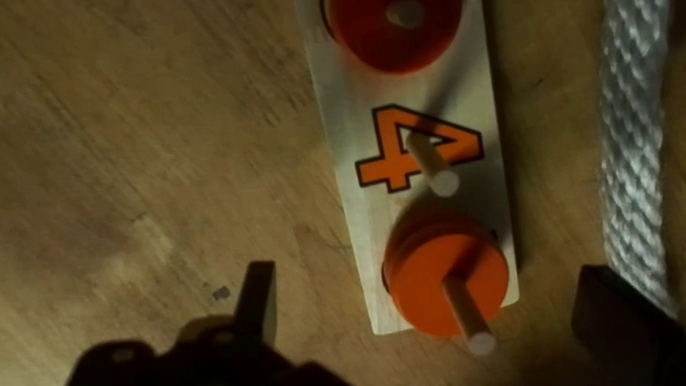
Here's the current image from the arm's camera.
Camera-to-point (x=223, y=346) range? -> 4.3 inches
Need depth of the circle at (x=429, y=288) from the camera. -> 6.7 inches
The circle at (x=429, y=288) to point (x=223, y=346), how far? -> 3.0 inches
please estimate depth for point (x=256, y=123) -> 7.1 inches
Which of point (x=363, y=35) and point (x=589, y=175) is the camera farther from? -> Point (x=589, y=175)
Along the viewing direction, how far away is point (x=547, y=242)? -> 8.0 inches
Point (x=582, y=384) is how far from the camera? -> 8.9 inches
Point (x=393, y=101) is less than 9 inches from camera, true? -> Yes
